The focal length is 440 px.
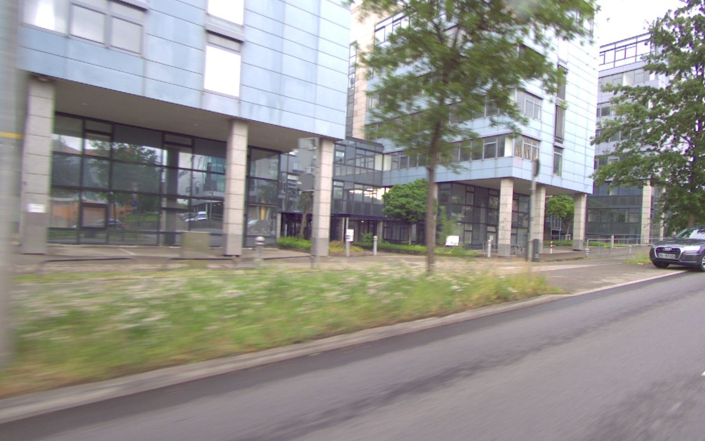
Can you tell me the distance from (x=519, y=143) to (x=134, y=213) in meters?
31.1

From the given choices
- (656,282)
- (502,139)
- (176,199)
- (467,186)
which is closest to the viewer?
(656,282)

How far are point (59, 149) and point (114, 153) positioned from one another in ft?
7.68

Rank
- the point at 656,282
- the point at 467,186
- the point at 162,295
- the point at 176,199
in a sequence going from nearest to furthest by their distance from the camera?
the point at 162,295 → the point at 656,282 → the point at 176,199 → the point at 467,186

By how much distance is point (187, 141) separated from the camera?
84.8 ft

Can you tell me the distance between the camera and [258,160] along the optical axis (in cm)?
2993

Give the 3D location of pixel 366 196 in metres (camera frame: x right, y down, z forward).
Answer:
(1.47, -2.33, 44.39)

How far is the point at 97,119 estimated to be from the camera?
22.1m

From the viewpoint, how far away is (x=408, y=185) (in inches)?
1481

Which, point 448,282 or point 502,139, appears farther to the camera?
point 502,139

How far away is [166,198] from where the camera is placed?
24506mm

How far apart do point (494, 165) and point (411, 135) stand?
92.7ft

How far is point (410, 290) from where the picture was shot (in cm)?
740

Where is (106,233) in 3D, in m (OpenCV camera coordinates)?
(-12.48, 0.62, 22.44)

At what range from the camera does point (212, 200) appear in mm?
25731

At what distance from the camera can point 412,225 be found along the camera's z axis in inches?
1686

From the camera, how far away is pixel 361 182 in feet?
144

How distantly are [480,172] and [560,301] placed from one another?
2831 centimetres

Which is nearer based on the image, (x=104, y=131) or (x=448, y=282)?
(x=448, y=282)

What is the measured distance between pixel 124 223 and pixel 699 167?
28.4 metres

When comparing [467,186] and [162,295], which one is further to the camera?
[467,186]

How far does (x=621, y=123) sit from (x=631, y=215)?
3899cm

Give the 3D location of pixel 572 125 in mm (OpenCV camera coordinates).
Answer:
(19665, -8168, 38885)
